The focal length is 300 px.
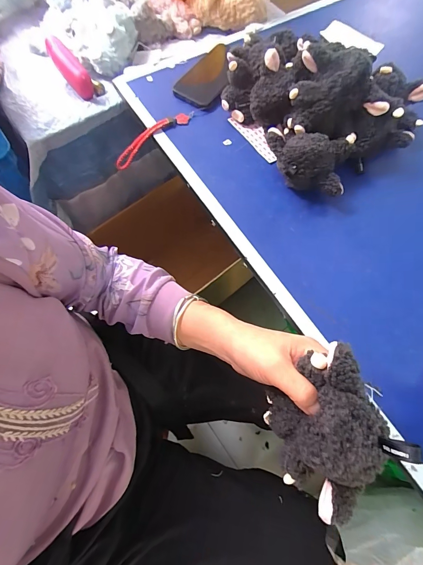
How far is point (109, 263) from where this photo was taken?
1.274 feet

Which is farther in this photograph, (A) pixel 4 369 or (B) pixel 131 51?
(B) pixel 131 51

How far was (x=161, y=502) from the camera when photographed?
0.408 metres

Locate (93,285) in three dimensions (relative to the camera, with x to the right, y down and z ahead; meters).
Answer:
(-0.144, 0.004, 0.363)

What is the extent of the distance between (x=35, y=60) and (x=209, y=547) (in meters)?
0.878

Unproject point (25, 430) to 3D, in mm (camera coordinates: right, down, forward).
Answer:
(-153, 121, 246)

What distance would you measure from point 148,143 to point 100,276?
16.45 inches

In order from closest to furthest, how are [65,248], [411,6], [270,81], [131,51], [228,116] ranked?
[65,248], [270,81], [228,116], [131,51], [411,6]

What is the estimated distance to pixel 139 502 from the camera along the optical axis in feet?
1.322

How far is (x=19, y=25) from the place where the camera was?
60.1 centimetres

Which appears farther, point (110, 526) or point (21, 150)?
point (21, 150)

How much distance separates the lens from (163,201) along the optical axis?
76.3cm

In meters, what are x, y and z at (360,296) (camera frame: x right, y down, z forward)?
(0.207, 0.019, 0.415)

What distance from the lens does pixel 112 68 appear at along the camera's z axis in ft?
1.885

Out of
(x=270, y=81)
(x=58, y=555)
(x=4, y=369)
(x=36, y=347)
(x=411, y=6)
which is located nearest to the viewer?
(x=4, y=369)

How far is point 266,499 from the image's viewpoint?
16.32 inches

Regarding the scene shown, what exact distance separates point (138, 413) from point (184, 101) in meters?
0.522

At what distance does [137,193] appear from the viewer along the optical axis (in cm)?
76.4

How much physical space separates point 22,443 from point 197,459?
1.070 ft

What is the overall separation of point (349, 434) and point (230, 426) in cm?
69.2

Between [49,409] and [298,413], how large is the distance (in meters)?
0.222

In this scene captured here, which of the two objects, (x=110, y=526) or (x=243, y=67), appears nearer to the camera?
(x=110, y=526)

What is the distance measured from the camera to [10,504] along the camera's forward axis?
0.231 metres
